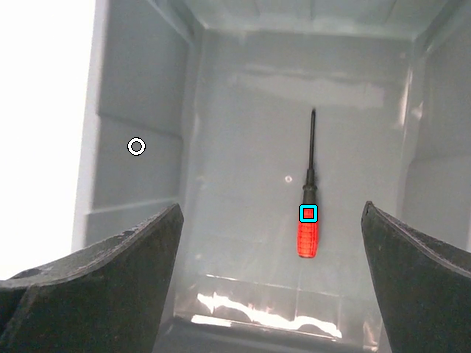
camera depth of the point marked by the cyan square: 351 millimeters
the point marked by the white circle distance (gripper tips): 183 millimeters
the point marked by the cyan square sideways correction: right 40 millimeters
